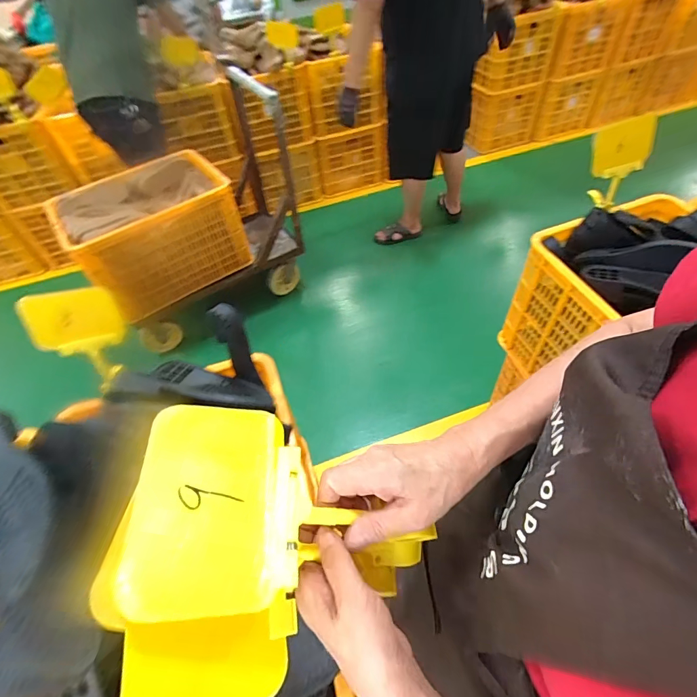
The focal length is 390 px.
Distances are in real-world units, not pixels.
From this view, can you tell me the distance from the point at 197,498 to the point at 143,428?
31.3 centimetres

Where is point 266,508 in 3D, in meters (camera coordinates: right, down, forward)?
(-0.059, 0.115, 0.277)

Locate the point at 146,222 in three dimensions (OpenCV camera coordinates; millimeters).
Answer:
(-718, -450, 1375)

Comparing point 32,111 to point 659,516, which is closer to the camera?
point 659,516

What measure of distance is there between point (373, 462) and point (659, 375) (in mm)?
189

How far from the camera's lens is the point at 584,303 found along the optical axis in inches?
32.50

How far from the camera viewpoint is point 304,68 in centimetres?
190.0

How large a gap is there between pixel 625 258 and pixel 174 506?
942 mm

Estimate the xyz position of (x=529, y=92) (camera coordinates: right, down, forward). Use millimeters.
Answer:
(1071, -1512, 2279)

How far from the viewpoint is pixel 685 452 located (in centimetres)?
17.4

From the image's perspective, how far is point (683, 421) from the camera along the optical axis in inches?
7.25

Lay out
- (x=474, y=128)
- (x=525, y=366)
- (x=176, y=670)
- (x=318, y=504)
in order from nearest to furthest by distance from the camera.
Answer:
(x=176, y=670) < (x=318, y=504) < (x=525, y=366) < (x=474, y=128)

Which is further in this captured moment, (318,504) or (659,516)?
(318,504)

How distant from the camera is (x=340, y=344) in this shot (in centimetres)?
181.5

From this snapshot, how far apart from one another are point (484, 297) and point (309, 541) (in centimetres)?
183.2

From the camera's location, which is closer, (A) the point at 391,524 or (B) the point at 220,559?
(B) the point at 220,559

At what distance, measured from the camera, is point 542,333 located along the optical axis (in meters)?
1.01

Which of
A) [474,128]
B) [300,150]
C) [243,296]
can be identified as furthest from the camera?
[474,128]

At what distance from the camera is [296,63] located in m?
1.93

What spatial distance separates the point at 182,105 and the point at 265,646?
7.331 ft

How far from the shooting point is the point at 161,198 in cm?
163.4

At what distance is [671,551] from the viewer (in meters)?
0.15

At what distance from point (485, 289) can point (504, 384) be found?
0.85 metres
